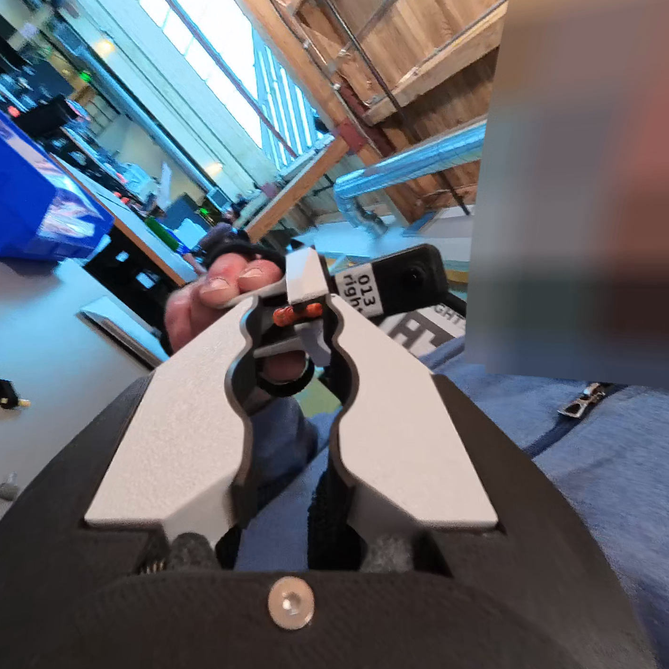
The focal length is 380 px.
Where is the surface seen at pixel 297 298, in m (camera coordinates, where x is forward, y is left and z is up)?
(0.142, 0.015, 0.013)

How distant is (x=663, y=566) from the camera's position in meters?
0.158

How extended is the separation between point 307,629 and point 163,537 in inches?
1.09

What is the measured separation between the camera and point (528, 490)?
71mm

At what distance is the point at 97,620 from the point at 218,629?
0.050 ft

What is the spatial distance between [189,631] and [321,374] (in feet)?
2.580

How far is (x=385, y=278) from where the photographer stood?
287mm

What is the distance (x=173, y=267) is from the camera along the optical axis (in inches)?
62.38

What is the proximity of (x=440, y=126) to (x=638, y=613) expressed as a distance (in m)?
4.407

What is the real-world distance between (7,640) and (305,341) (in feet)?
0.406

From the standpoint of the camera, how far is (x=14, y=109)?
2.686 metres

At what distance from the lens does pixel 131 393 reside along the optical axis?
8.3 centimetres

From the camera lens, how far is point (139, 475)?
0.066 meters

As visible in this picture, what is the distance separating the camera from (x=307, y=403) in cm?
108.1

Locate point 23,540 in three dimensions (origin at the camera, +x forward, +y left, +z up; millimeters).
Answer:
(54, 49, -32)

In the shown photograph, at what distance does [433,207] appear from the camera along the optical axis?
4581mm

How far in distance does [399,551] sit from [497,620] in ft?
0.046

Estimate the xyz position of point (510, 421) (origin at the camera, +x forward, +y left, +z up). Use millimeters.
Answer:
(262, -112, -57)
